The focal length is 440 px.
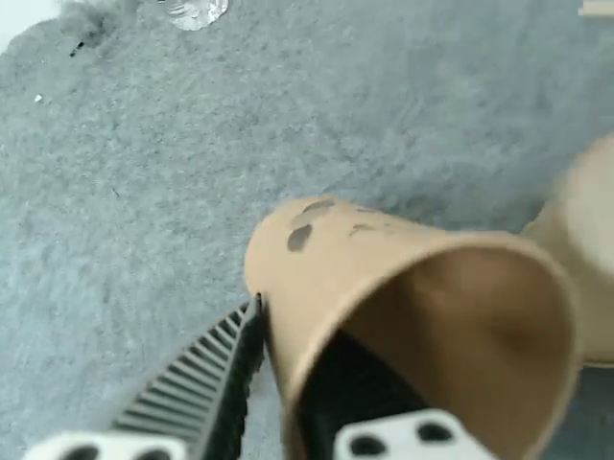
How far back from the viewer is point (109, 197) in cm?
28.5

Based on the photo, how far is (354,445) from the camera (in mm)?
73

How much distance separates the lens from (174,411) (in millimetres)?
83

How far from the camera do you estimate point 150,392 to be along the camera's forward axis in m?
0.088

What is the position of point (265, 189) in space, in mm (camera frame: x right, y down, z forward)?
(-19, -21, 261)

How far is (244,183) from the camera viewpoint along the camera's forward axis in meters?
0.265

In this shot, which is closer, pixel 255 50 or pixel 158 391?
pixel 158 391

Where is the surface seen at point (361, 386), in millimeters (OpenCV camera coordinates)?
(13, 34, 90)

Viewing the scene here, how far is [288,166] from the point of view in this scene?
0.261m

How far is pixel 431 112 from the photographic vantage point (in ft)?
0.805

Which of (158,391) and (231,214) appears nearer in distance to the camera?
(158,391)

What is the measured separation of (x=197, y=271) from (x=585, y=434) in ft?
0.660

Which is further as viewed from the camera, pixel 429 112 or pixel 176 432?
pixel 429 112

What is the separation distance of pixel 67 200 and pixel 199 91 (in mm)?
114

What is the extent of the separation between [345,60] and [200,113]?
0.328 feet

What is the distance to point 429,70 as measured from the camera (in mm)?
253

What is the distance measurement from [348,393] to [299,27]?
10.20 inches
